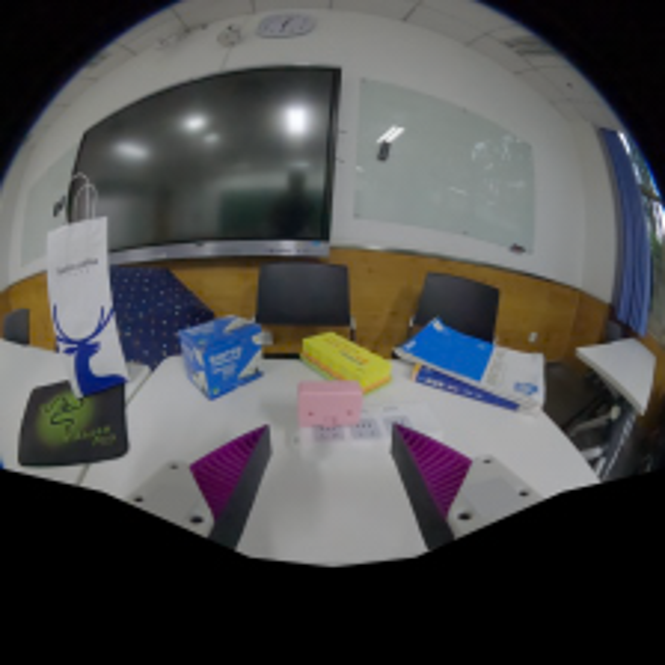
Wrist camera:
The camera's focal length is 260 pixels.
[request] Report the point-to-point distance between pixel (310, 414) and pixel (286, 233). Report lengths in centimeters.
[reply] 114.4
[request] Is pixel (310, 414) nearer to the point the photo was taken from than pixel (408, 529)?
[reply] nope
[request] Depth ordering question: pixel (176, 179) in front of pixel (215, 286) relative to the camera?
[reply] yep
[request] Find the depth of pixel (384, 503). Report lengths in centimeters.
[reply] 21.6
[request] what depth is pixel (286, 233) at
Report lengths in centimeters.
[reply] 122.6
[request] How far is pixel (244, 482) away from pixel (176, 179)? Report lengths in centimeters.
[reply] 149.0
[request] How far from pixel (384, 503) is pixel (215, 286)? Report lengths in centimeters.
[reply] 142.3
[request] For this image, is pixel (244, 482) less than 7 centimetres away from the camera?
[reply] nope
